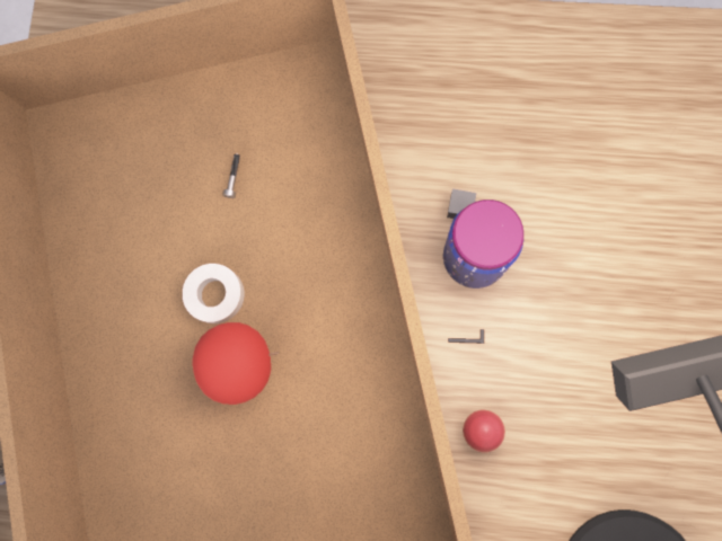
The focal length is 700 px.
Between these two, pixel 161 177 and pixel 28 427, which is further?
pixel 161 177

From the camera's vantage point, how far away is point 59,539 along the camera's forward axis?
2.247 ft

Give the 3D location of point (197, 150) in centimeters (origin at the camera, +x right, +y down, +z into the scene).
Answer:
(-18.7, -13.8, 80.6)

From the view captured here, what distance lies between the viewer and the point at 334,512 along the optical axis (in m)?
0.732

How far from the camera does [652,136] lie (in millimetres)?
782

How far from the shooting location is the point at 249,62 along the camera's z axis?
2.693ft

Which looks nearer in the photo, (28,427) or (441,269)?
(28,427)

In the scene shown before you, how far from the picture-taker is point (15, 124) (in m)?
0.790

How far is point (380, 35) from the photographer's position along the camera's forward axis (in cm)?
82.0

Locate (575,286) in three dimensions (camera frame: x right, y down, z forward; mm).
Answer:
(232, 18, 760)

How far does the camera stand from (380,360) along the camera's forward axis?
75.5cm

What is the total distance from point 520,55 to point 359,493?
518 mm

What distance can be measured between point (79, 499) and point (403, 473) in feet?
1.124

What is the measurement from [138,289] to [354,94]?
325 mm

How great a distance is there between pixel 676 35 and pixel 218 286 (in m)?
0.591

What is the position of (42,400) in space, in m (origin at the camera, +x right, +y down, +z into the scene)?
(-0.323, 0.132, 0.713)

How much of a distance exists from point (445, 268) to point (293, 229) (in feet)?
0.568

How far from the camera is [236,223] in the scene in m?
0.789

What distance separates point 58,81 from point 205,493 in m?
0.479

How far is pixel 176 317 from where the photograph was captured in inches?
30.53
